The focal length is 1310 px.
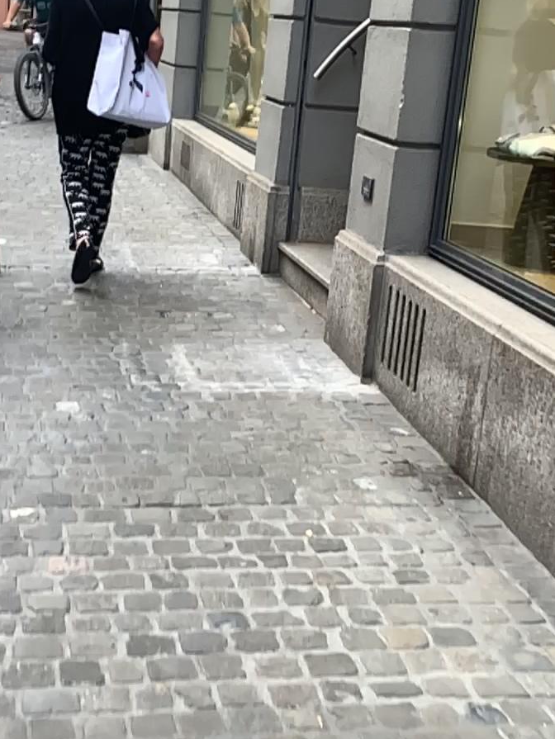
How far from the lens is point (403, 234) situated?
4766 millimetres

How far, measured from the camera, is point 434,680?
8.94 ft

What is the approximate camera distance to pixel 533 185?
484 cm

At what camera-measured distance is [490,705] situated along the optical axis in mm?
2642

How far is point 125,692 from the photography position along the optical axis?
2588mm

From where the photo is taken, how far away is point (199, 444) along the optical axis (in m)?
4.01

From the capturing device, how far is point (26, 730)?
2.43 meters

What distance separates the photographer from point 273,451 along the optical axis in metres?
4.02

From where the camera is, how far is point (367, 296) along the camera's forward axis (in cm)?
482
